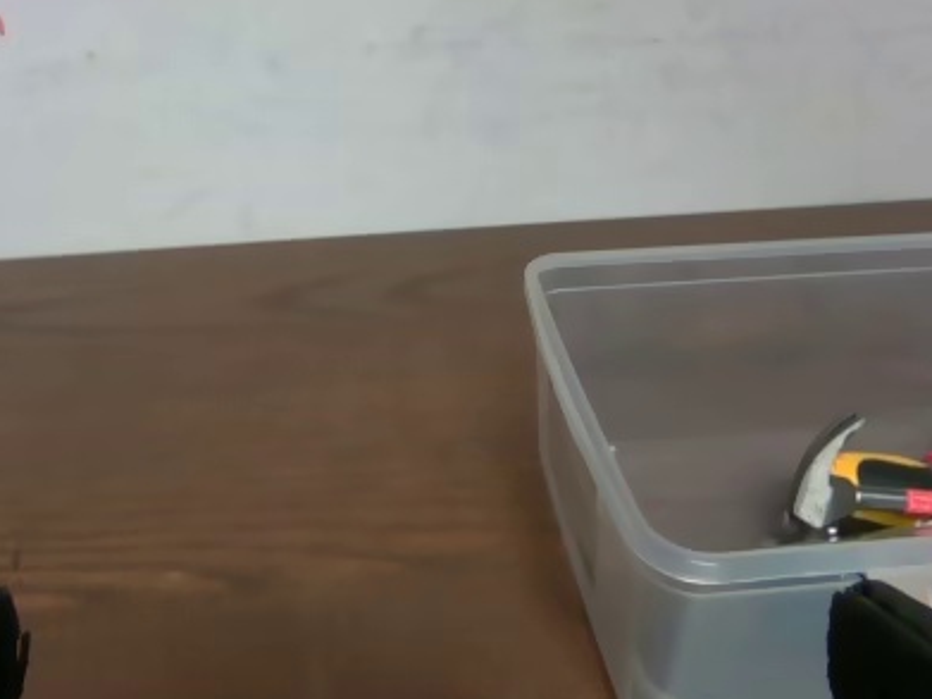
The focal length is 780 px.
1. Should you shift left or right to be lined up with the box at (716, 347)? Reply in plain English.
That's right.
2. How far must you still advance to be level with the box at (716, 347)? Reply in plain English.
Looks like 10.2 in.
